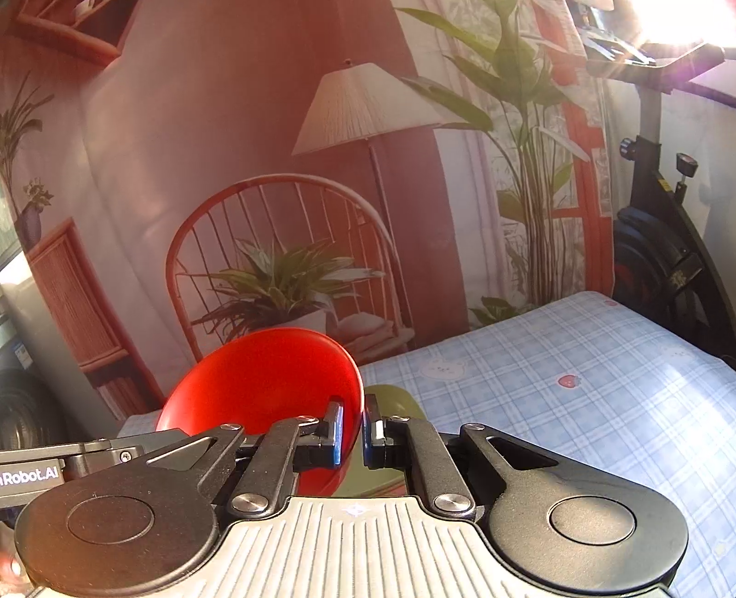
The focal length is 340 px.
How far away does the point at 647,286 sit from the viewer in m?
0.59

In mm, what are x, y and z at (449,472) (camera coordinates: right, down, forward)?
(21, 33, 67)

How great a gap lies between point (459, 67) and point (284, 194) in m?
0.37

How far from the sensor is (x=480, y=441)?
3.13 inches

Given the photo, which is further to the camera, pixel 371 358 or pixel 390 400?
pixel 371 358

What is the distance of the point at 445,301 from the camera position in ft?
2.11

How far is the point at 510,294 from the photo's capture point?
64.4cm

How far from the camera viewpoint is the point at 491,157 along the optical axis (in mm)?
518

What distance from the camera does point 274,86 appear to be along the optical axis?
1.432 feet

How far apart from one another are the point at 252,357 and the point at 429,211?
0.46m

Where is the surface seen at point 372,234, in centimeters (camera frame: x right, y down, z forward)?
(3.5, -14.4, 56.7)

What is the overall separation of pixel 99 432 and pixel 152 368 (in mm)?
983

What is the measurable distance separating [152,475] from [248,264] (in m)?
0.54

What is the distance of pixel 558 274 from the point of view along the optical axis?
622mm

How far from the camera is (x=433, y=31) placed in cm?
40.7

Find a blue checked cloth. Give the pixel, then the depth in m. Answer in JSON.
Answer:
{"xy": [574, 395], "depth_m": 0.347}

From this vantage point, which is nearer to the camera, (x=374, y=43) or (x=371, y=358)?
(x=374, y=43)

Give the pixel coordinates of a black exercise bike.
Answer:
(652, 257)
